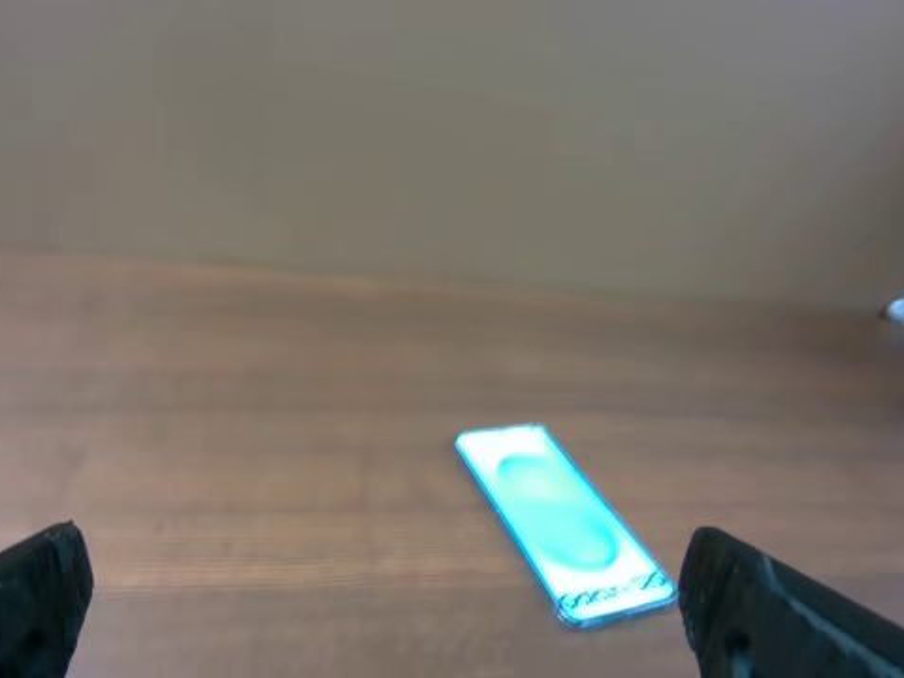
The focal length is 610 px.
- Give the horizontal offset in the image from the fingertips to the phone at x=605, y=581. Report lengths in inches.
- Probably 4.4 inches to the right.
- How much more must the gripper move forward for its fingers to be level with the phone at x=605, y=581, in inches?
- 6.3 inches ahead.
